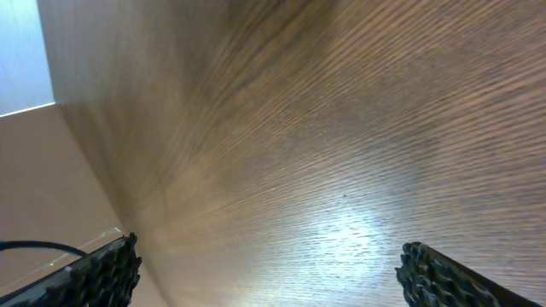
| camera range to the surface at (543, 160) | 9.7 cm. |
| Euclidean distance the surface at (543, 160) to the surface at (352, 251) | 11.2 cm. |
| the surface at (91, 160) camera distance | 74.2 cm. |
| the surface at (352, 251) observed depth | 18.0 cm. |
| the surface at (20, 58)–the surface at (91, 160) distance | 27.7 cm. |
